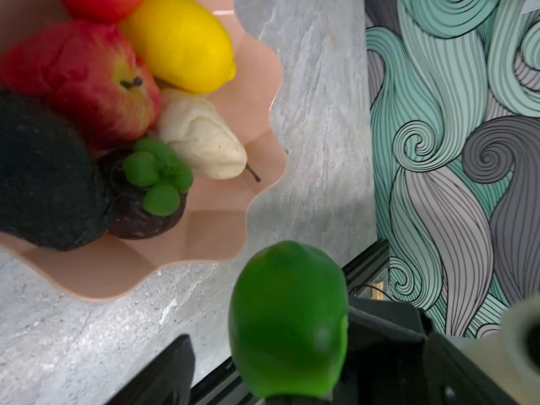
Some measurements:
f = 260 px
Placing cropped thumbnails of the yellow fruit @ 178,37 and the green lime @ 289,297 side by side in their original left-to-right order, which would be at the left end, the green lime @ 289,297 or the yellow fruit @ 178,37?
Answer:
the yellow fruit
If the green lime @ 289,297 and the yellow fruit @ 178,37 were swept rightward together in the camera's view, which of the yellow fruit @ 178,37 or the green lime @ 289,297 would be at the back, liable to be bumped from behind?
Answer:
the yellow fruit
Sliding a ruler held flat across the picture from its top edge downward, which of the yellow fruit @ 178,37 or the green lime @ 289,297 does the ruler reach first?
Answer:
the yellow fruit
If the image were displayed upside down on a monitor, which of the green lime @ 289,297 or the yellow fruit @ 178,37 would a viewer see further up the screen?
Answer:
the green lime
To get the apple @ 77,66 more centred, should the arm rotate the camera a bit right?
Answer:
no
